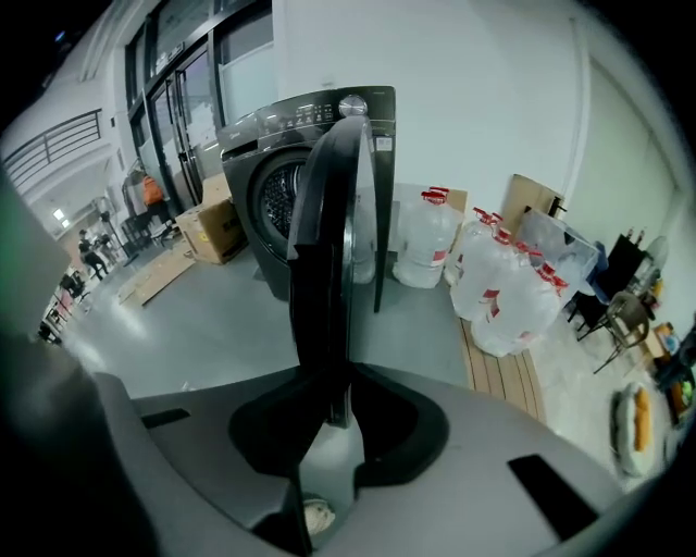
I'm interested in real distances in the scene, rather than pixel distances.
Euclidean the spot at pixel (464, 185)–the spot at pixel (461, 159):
0.180 meters
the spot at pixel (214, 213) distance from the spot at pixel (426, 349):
1.597 meters
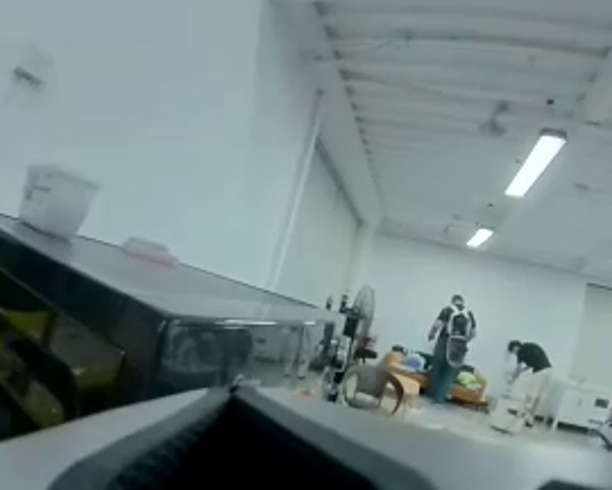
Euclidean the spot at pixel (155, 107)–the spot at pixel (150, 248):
0.676 meters
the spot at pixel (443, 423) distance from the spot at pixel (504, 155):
3.202 meters
